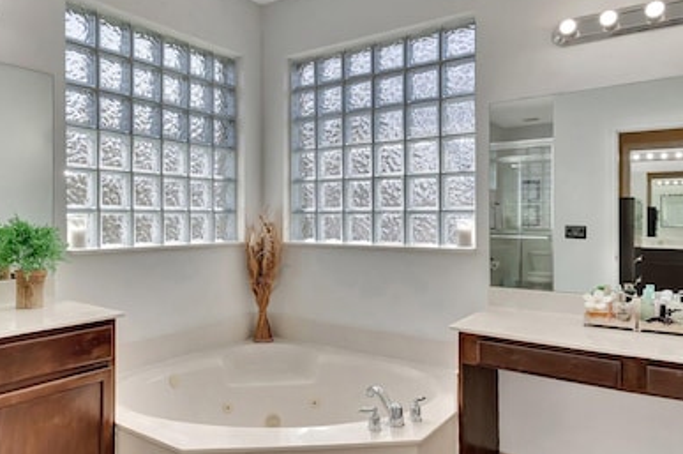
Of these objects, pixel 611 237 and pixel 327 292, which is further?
pixel 327 292

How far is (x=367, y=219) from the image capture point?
3.22m

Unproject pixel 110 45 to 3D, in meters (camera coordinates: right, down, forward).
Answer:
(-1.22, -0.96, 2.62)

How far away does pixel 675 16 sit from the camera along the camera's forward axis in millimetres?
2313

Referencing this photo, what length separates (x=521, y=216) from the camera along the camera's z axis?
8.85 feet

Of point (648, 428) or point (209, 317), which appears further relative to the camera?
point (209, 317)

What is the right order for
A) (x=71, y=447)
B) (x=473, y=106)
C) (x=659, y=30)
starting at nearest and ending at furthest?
(x=71, y=447) → (x=659, y=30) → (x=473, y=106)

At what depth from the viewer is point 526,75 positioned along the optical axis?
2656 mm

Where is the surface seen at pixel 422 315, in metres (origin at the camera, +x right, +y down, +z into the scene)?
(0.42, 0.47, 2.95)

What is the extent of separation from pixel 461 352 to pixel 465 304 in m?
0.55

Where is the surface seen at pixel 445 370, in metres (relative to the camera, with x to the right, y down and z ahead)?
(0.51, 0.73, 2.83)

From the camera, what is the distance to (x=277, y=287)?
11.3ft

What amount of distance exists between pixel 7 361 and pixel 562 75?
8.50ft

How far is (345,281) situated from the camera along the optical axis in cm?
321

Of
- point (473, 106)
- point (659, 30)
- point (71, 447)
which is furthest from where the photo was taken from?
point (473, 106)

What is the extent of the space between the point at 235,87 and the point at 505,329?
2.22 m

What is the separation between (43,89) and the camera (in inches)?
87.6

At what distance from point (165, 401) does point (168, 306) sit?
0.51 meters

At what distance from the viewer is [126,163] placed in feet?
8.90

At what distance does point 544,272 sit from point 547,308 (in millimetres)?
164

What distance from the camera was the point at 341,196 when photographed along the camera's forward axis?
3294 millimetres

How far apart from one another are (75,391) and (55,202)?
2.94 ft

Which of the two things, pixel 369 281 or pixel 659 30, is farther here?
pixel 369 281
